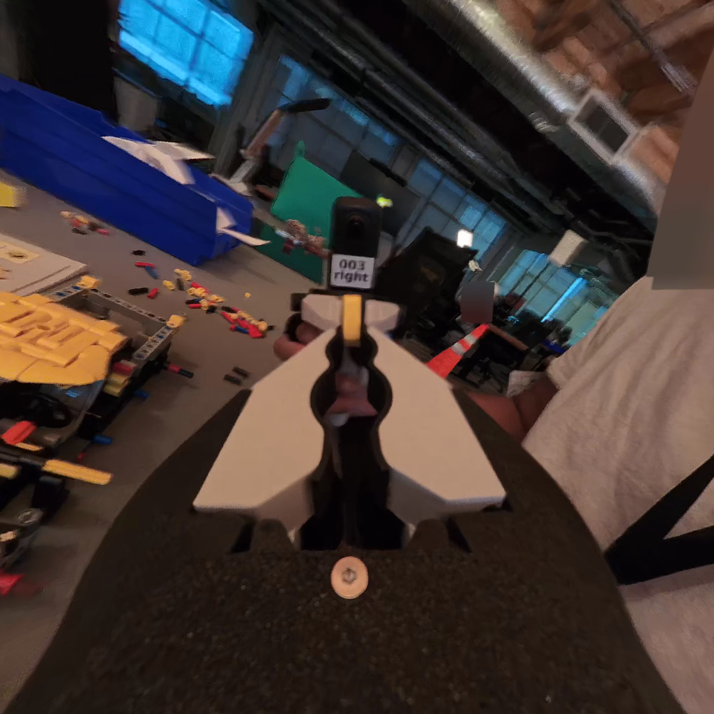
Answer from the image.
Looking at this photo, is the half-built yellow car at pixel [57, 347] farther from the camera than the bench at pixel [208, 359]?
no
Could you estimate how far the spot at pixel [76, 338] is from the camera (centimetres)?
16.0 centimetres
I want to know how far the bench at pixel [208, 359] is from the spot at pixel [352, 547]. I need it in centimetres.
21.6 centimetres
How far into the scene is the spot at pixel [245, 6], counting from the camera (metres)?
4.930 metres
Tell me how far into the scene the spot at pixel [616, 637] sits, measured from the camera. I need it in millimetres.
47 millimetres
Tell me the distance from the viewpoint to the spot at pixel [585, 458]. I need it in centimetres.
26.0 centimetres
